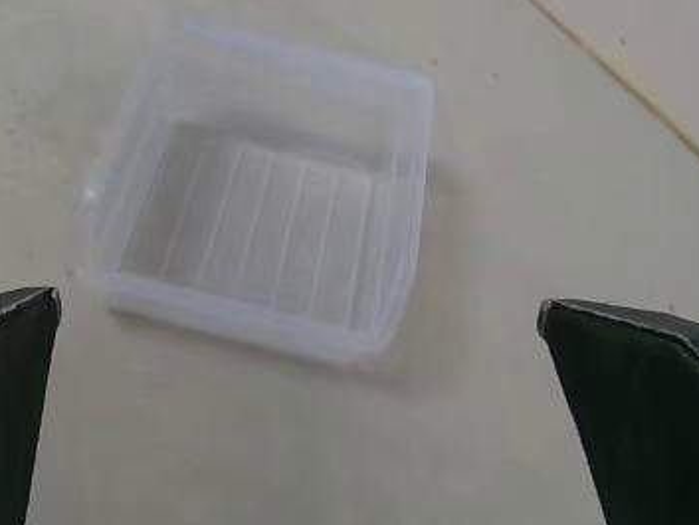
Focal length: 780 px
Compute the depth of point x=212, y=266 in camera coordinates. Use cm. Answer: 27.7cm.
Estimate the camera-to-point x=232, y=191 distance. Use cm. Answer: 30.1cm.
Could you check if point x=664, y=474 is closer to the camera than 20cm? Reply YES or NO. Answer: YES.
